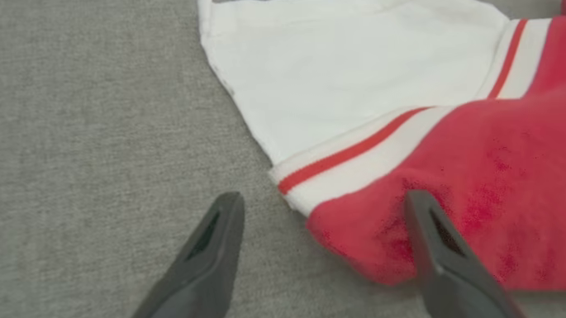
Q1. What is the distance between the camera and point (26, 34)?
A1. Along the camera's viewing axis, point (26, 34) is 6.6 in out.

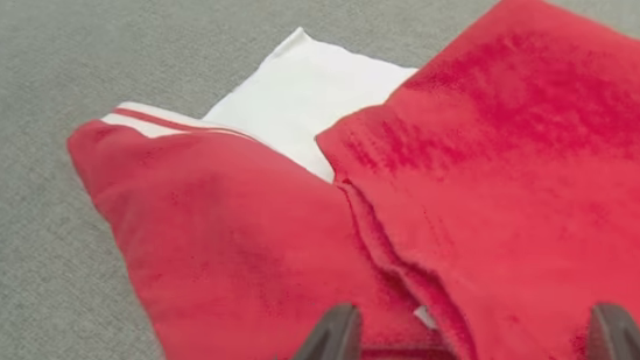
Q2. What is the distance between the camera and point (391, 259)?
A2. Along the camera's viewing axis, point (391, 259) is 5.2 in out.

